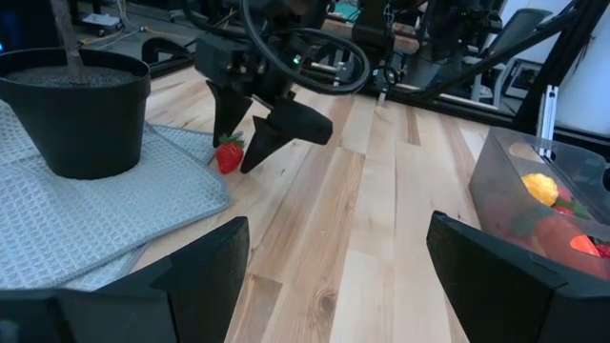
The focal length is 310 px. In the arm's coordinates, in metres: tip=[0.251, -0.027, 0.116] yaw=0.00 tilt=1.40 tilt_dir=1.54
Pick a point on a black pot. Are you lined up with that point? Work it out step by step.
Black pot: pixel (77, 113)
Spot straight below the gripper: below the image
Error right in the image ≈ -0.199 m
Error up in the image ≈ 0.164 m
Image right, in the arm's axes = (cos(yaw), sin(yaw)) = (cos(0.00), sin(0.00)) = (1.000, 0.000)
Image up, in the arm's axes = (-sin(yaw), cos(yaw)) = (0.000, 1.000)
Move = error right × image right + error up × image up = -0.199 × (1.000, 0.000) + 0.164 × (0.000, 1.000) = (-0.199, 0.164) m
Target = tip + move = (0.251, -0.027) + (-0.199, 0.164) = (0.052, 0.137) m
Distance to move = √((-0.199)² + 0.164²) = 0.258 m
Lined up (within 0.02 m)? 0.258 ≥ 0.02, so no
